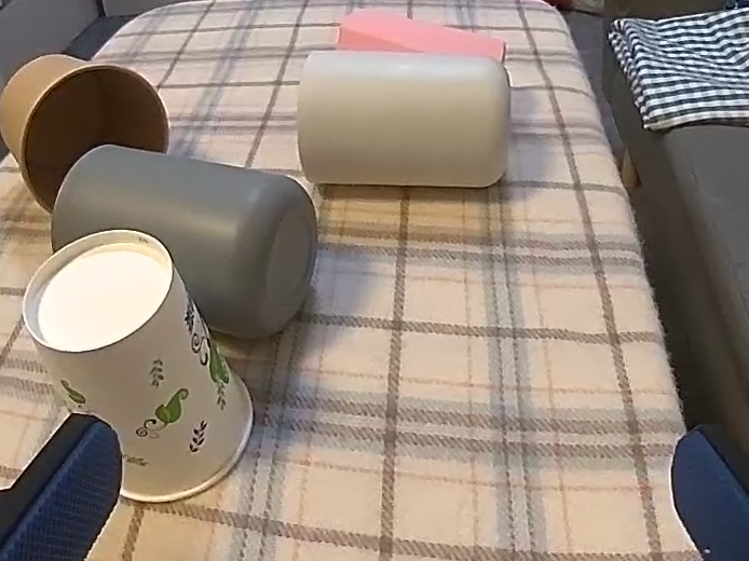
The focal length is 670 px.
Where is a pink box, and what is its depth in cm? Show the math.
Position in the image: (366, 30)
Endpoints: (340, 28), (503, 41)
Apparent span = sqrt((503 - 340)^2 + (41 - 28)^2) = 164 px
True span: about 9.6 cm
Depth = focal length * true span / apparent span = 670 * 9.6 / 164 = 39.2 cm
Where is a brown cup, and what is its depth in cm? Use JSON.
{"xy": [90, 98], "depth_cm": 37.2}
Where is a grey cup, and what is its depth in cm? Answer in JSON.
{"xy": [234, 230], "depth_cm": 23.8}
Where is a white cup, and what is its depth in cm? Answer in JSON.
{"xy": [120, 337], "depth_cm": 18.0}
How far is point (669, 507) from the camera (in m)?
0.211
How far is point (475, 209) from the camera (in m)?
0.341
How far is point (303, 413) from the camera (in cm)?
25.1
